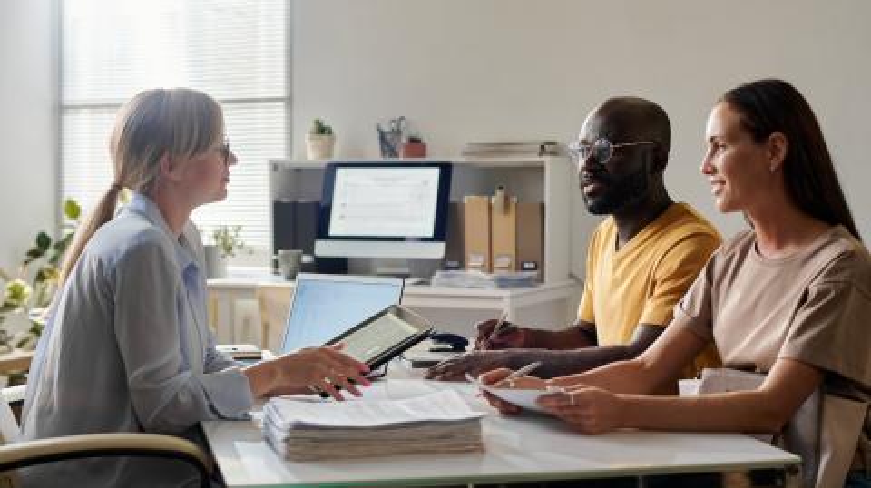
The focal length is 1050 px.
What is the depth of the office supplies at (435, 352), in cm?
254.6
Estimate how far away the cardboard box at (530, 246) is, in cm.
443.4
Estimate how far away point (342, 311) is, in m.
2.627
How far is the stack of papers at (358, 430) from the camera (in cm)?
157.6
